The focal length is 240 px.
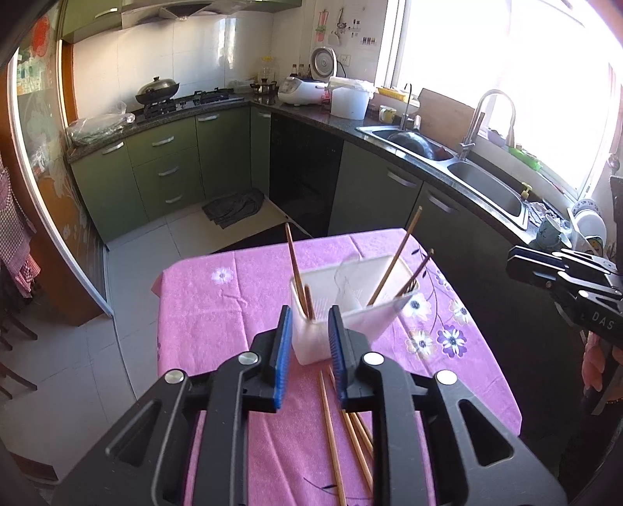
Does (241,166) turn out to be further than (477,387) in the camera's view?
Yes

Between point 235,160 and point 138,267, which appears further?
point 235,160

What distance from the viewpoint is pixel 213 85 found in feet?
4.953

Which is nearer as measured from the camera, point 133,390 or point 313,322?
point 313,322

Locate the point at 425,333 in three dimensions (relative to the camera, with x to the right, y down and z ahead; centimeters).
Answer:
(21.3, 14.3, 38.5)

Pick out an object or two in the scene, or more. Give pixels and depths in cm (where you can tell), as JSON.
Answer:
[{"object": "pink flowered tablecloth", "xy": [217, 307], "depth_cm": 38.8}, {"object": "wok", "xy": [157, 90], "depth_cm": 101.0}, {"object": "dark cloth", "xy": [233, 206], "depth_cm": 174.9}, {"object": "double sink", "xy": [478, 183], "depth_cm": 87.6}, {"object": "white plastic utensil holder", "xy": [347, 307]}]

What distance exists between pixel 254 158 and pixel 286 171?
43.7 cm

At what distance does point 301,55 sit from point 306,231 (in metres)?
1.390

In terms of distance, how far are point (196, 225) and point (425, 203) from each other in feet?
4.869

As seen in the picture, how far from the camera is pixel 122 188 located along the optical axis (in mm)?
1150

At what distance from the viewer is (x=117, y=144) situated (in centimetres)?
95.2

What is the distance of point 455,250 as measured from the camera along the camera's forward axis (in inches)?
29.12

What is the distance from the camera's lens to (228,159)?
157.7cm

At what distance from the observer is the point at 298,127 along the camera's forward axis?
112.5cm

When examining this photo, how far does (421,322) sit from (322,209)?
0.979 meters

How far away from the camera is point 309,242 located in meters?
0.523

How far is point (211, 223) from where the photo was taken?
1.624 metres

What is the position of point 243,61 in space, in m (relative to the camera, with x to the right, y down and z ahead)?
(-0.569, -1.666, 1.502)
